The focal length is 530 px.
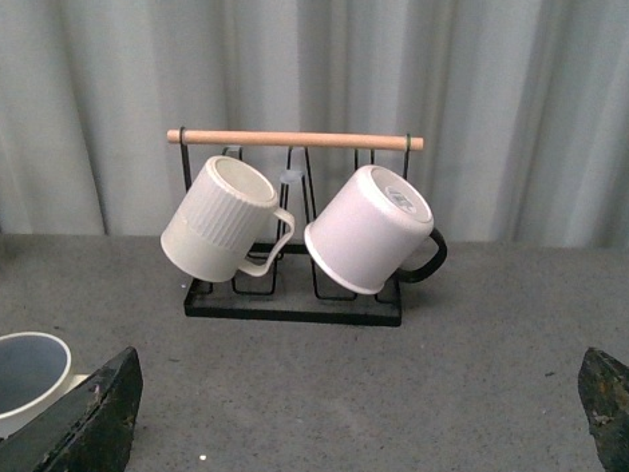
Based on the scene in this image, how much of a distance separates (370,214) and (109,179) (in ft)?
1.28

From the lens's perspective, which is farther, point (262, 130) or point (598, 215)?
point (598, 215)

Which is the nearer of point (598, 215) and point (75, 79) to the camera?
point (75, 79)

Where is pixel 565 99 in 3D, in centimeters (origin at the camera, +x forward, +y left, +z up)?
(64.2, -30.1, 16.4)

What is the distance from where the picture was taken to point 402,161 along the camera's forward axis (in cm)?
53.0

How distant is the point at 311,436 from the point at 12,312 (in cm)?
35.6

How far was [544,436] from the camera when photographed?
0.42 metres

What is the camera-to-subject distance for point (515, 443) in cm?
41.8

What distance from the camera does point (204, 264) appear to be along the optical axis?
49.3 centimetres

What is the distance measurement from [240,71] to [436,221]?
32.4cm

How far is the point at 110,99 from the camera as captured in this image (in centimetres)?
62.5

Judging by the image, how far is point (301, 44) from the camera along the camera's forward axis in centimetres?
57.9

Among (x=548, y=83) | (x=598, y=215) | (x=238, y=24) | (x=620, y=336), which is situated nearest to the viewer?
(x=620, y=336)

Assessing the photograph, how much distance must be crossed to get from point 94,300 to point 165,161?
0.609 ft

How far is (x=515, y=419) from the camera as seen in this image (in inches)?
17.30

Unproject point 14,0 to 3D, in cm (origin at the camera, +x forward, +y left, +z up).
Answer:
(53.9, 30.8, 24.1)

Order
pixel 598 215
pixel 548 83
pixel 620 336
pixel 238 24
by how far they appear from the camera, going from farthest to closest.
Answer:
1. pixel 598 215
2. pixel 548 83
3. pixel 238 24
4. pixel 620 336

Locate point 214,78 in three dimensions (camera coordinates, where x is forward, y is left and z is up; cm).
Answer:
(60.9, 11.4, 18.1)

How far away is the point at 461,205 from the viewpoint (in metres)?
0.70

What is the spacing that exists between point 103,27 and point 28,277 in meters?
0.30

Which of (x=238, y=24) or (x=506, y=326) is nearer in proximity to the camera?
(x=506, y=326)

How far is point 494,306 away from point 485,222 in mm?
157

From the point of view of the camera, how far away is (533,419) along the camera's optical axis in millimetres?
440
